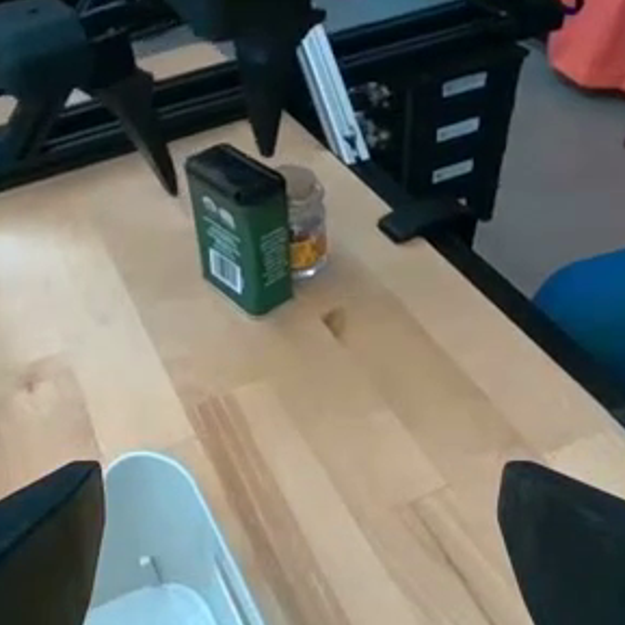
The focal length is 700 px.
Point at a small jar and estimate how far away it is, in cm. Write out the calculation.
Position in the image: (308, 247)
Endpoints: (299, 168), (313, 275)
Apparent size = √((313 - 299)² + (275 - 168)²) = 108 px
Physical size ≈ 6.4 cm
Distance = focal length × physical size / apparent size = 700 × 6.4 / 108 = 41.5 cm
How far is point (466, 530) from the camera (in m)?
0.300
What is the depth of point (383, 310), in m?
0.403
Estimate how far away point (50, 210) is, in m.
0.516
